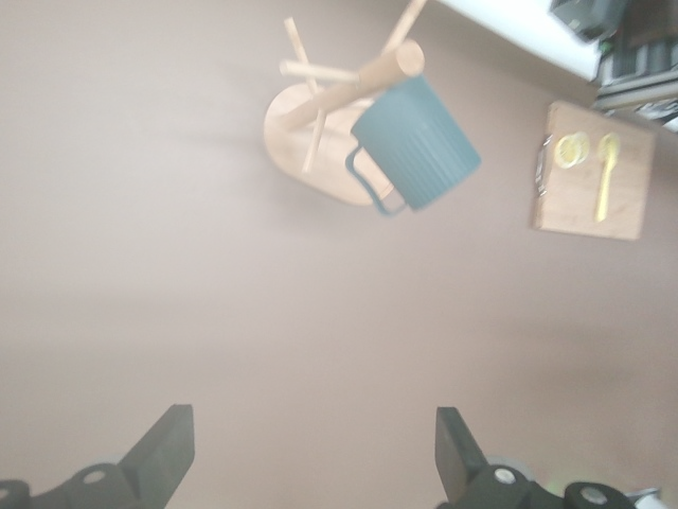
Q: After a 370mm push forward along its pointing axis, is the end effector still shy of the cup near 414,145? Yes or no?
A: no
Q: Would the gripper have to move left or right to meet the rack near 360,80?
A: right
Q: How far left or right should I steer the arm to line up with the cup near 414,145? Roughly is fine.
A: right by 69mm
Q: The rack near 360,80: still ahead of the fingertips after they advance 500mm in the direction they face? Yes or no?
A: no
